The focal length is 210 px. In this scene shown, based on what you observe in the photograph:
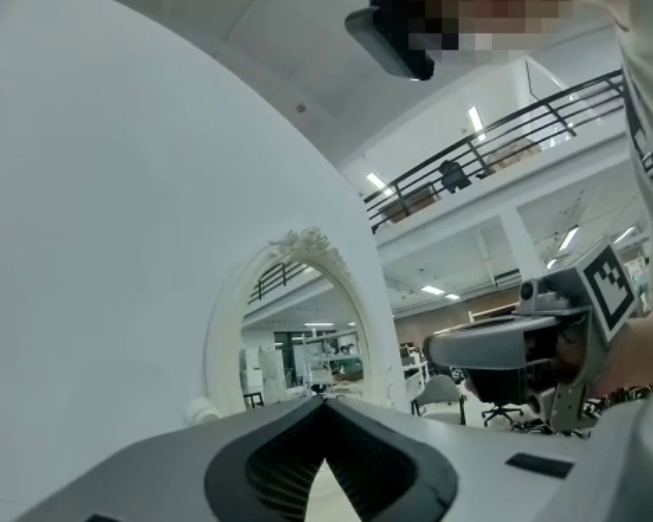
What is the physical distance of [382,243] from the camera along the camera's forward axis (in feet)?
10.218

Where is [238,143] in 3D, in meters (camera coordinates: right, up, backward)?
(-0.287, 0.396, -0.637)

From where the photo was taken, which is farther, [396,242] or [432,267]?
[432,267]

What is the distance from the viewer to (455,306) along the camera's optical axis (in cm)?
550.4

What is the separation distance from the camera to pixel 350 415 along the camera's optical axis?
0.079 m

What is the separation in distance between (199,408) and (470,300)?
6.836m

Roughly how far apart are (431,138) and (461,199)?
84.57 inches

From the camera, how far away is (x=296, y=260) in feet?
1.927

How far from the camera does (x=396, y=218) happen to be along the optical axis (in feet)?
10.598

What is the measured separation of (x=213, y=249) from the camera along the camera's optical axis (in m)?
0.444

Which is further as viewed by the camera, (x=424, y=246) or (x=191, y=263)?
(x=424, y=246)

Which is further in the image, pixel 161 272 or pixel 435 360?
pixel 161 272

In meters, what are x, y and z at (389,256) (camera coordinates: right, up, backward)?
(0.933, 0.084, -3.054)

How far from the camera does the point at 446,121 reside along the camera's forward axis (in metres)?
3.415

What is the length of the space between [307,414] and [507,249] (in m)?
4.613

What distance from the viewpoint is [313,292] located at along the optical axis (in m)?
3.874

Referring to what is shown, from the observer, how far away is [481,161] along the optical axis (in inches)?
91.87

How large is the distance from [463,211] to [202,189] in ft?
9.289

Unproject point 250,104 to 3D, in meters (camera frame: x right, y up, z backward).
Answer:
(-0.316, 0.677, -0.785)

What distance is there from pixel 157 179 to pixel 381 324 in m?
0.839

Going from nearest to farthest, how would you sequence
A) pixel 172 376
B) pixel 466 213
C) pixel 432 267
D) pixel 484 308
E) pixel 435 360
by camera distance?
pixel 435 360
pixel 172 376
pixel 466 213
pixel 432 267
pixel 484 308

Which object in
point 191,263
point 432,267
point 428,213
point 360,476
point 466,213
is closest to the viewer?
point 360,476

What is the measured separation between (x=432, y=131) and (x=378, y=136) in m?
1.074
